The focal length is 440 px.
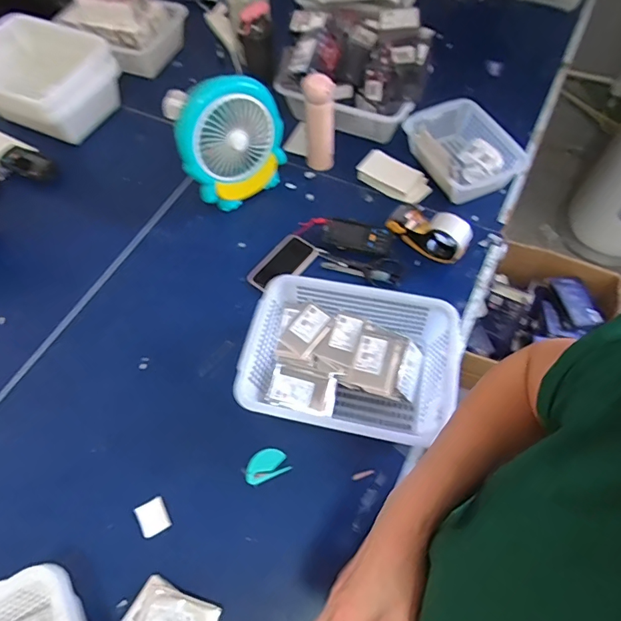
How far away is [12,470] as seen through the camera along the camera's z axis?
791 millimetres

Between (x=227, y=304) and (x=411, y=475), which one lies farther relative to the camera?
(x=227, y=304)

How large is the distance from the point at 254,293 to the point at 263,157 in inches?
13.18

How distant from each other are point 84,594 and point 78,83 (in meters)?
1.198

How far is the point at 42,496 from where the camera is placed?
0.768 meters

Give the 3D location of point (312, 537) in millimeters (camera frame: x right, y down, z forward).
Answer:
(3, 369, 719)

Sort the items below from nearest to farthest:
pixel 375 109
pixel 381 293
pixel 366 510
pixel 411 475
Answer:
pixel 411 475 → pixel 366 510 → pixel 381 293 → pixel 375 109

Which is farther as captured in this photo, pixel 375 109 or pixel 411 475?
pixel 375 109

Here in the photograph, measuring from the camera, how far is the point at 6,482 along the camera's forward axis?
78.3 centimetres

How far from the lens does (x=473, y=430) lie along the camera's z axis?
0.388 metres

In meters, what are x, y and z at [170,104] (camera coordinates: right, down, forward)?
(-0.385, -0.567, 1.222)

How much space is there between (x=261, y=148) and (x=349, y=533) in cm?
82.3

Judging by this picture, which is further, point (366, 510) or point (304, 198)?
point (304, 198)

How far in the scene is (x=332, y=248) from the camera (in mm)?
979

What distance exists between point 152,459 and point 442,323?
0.576 meters

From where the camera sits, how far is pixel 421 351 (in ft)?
2.801

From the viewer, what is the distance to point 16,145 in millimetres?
1199

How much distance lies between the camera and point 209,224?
3.449 ft

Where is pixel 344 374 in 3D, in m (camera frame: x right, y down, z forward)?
(0.061, 0.117, 0.803)

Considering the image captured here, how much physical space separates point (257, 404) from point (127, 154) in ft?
2.772

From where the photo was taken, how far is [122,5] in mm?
1277

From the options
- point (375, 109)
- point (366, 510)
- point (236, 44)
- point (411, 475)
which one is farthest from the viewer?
point (236, 44)

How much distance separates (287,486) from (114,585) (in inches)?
12.07
